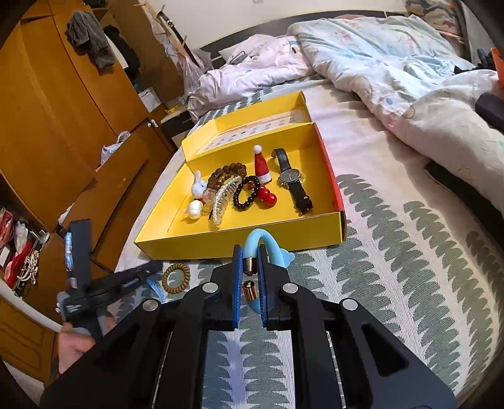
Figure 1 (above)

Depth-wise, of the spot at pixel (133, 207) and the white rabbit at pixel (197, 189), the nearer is the white rabbit at pixel (197, 189).
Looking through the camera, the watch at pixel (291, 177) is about 31 cm away.
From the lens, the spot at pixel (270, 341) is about 17 cm away.
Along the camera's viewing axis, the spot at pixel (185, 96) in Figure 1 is 126 cm out.
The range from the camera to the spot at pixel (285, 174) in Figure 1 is 33 cm.
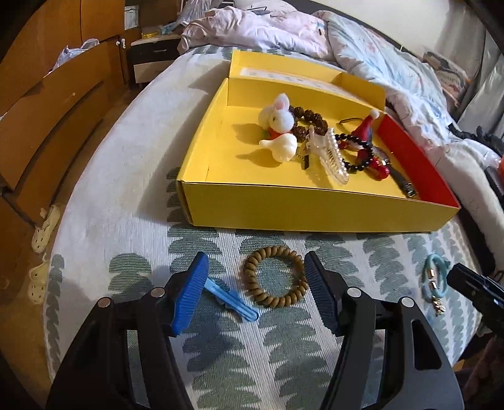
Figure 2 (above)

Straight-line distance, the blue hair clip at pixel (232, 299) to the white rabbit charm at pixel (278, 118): 19 cm.
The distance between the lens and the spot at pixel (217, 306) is 14 cm.
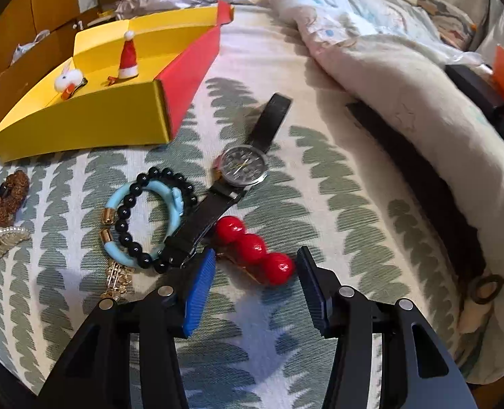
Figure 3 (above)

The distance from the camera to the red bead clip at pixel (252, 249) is 11 cm.
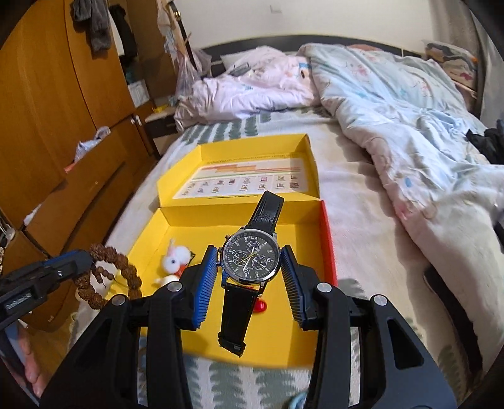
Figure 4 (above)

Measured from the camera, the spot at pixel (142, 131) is 141 cm away.
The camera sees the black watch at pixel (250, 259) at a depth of 11 cm.
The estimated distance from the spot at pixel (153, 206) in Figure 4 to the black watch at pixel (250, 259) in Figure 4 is 42 cm.
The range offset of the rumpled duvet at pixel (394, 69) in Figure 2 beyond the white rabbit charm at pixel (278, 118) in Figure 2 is 53 cm.
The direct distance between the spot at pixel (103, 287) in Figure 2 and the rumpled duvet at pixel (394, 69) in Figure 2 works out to 151 cm.
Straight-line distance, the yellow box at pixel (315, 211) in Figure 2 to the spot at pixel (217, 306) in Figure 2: 11 cm.
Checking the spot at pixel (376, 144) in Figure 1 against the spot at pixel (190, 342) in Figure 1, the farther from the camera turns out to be the spot at pixel (376, 144) in Figure 1.
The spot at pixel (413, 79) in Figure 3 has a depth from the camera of 14 cm.
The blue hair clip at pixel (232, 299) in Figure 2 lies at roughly 13 cm from the camera.
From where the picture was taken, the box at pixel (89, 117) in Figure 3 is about 12 cm away.
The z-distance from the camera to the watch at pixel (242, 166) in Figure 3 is 16 cm.
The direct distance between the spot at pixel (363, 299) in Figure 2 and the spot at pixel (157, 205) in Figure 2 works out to 18 cm.
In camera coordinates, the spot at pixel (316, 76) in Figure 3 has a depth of 26 cm.
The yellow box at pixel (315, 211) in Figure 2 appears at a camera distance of 15 cm.
